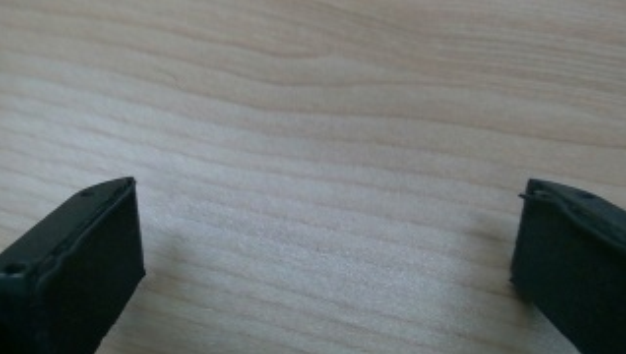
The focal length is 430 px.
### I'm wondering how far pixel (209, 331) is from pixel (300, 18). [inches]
around 3.7 in

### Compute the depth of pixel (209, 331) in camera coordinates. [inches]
around 3.8 in

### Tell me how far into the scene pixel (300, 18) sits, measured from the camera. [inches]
around 5.2 in

